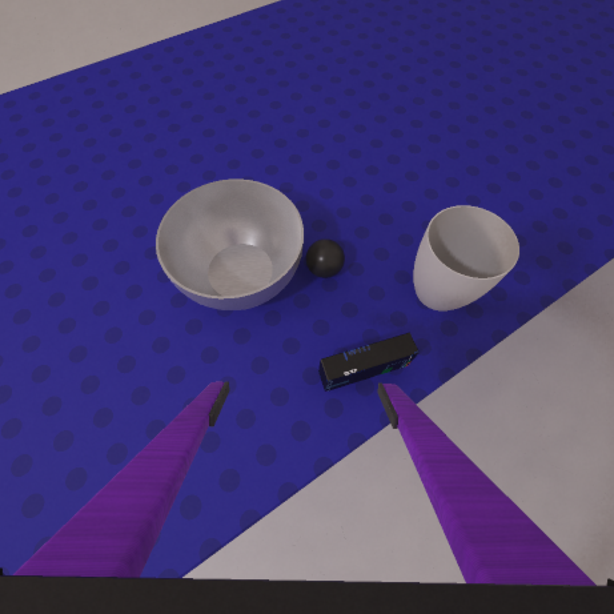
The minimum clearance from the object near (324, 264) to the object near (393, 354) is 85 mm.
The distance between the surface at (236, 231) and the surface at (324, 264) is 111 mm.
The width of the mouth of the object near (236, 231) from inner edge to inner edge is 128 mm.
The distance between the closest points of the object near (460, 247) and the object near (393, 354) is 44 mm.
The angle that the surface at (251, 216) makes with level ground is 59°.
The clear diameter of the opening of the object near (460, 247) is 72 mm.
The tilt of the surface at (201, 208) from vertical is 13°.
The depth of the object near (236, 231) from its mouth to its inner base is 64 mm.
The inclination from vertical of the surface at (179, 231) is 15°.
